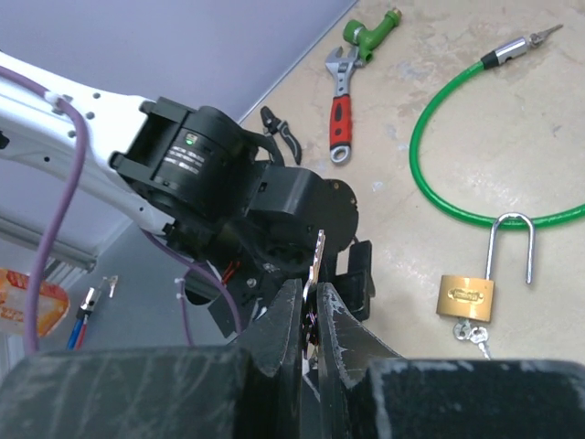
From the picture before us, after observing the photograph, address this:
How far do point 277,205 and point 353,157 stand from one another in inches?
14.23

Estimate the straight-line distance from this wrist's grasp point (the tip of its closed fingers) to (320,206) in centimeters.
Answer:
13.4

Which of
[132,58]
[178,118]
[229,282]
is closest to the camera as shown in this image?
[178,118]

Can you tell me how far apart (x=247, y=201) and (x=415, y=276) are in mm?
272

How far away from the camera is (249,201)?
11.46 inches

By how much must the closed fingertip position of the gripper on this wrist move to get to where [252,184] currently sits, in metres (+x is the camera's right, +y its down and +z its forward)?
(-0.036, -0.054, 0.149)

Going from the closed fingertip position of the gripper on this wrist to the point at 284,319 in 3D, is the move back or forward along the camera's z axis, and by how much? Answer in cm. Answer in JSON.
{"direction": "back", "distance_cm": 4.7}

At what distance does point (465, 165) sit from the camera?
19.87 inches

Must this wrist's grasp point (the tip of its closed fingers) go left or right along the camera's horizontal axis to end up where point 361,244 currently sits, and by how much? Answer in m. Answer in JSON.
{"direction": "right", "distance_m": 0.066}

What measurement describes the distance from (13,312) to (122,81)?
444 millimetres

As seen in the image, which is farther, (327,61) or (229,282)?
(327,61)

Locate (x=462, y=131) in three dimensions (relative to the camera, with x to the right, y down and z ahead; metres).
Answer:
(0.233, -0.121, 0.529)

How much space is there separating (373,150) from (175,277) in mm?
390

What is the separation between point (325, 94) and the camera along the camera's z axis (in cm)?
70.3

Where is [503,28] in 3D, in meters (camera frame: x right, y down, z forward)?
(0.312, -0.283, 0.568)

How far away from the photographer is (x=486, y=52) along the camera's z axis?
565 mm

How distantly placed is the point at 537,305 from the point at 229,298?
394mm

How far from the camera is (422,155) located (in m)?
0.546

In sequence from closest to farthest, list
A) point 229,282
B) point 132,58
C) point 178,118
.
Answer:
point 178,118
point 229,282
point 132,58

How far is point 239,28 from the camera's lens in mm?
759

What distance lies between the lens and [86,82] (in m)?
0.684

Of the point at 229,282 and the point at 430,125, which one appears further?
the point at 229,282

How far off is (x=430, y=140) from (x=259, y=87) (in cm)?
43.0

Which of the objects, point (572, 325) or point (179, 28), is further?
point (179, 28)

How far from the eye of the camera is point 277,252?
333mm

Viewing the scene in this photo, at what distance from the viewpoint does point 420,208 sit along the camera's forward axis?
0.513m

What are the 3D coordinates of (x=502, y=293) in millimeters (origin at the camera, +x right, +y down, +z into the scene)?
(229, 80, 417)
